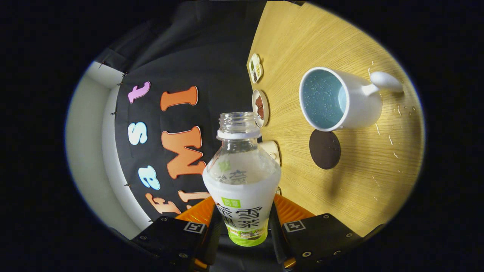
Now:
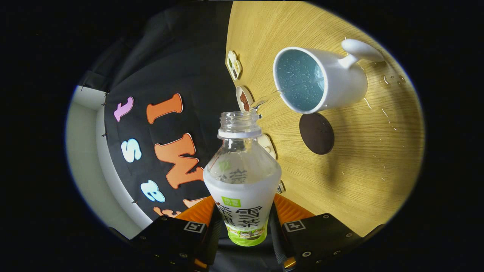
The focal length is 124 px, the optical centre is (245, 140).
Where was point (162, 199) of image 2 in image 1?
[157, 187]
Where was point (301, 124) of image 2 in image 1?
[312, 138]
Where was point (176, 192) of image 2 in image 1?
[173, 182]
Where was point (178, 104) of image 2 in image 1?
[193, 96]
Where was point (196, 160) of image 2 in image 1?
[200, 154]
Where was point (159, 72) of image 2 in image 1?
[180, 62]
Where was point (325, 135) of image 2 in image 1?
[333, 152]
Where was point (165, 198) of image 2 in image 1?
[160, 187]
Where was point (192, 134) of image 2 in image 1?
[202, 128]
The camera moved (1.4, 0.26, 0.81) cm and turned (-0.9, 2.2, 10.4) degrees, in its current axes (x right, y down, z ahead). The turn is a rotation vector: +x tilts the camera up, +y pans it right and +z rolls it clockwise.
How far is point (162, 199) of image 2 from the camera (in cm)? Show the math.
In image 1: (157, 187)
Lens distortion: too large to triangulate
Depth ≈ 66.1 cm
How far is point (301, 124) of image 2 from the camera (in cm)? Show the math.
In image 1: (312, 138)
Lens distortion: too large to triangulate
Depth ≈ 24.6 cm
